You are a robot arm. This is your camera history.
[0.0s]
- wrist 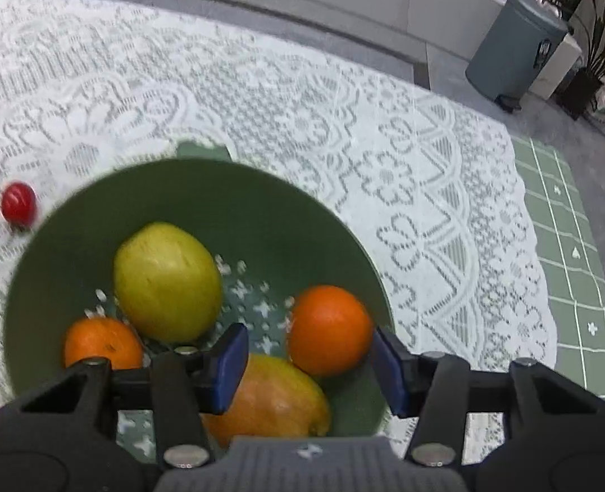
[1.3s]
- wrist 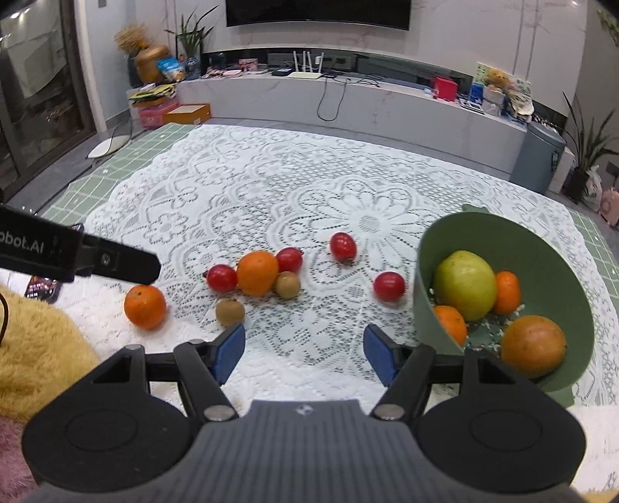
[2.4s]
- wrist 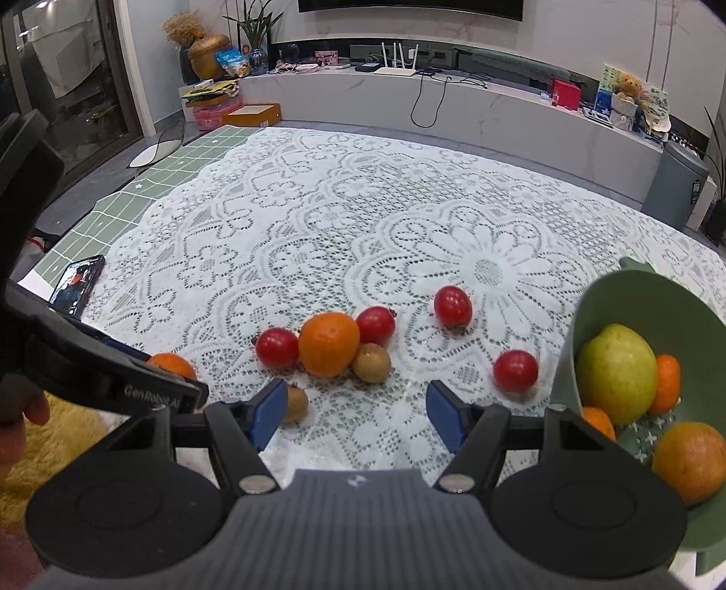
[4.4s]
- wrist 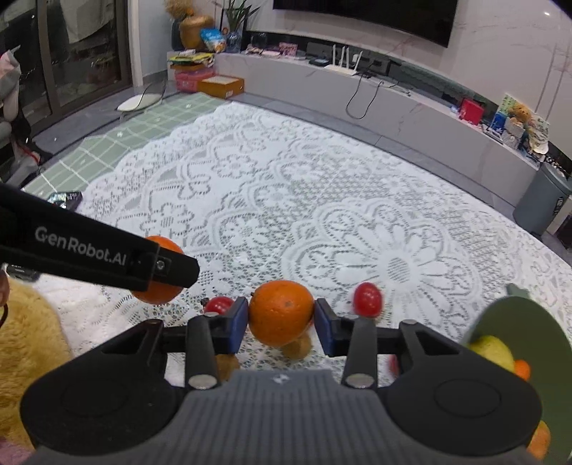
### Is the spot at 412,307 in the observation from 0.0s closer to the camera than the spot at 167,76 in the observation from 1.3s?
Yes

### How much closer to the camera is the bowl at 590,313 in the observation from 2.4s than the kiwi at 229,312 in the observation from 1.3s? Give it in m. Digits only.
0.069

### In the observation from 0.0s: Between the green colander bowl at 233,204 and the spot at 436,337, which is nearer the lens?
green colander bowl at 233,204

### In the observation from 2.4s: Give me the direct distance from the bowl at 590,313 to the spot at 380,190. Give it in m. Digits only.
0.292

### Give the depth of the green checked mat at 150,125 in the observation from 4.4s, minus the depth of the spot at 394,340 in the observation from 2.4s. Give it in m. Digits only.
0.227

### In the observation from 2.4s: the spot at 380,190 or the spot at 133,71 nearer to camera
spot at 380,190

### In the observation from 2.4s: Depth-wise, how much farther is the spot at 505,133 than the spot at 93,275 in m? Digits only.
1.047

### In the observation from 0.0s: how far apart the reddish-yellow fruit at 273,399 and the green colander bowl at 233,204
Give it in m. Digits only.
0.119

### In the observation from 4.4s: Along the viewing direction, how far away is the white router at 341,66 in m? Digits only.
1.487

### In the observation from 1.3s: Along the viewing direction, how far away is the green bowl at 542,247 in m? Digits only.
0.236

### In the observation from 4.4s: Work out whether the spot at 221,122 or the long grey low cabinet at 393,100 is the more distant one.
long grey low cabinet at 393,100

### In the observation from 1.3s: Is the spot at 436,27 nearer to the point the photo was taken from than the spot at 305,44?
Yes

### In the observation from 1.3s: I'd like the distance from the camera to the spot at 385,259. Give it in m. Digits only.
0.328

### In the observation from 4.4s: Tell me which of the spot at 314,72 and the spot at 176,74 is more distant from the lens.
spot at 176,74

